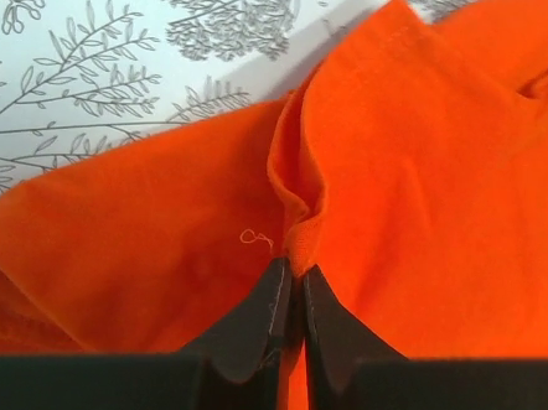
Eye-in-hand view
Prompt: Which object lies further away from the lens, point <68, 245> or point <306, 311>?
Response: point <68, 245>

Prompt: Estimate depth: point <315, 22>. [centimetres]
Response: approx. 19.6 cm

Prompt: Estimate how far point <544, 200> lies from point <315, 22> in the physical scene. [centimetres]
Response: approx. 15.3 cm

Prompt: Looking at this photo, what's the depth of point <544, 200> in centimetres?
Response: approx. 24.8 cm

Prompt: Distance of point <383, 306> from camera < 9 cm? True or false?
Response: false

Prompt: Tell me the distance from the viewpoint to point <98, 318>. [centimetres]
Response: approx. 17.0 cm

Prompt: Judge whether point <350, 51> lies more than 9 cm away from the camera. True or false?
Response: true

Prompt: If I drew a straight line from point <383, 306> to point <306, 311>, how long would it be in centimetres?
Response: approx. 12.4 cm

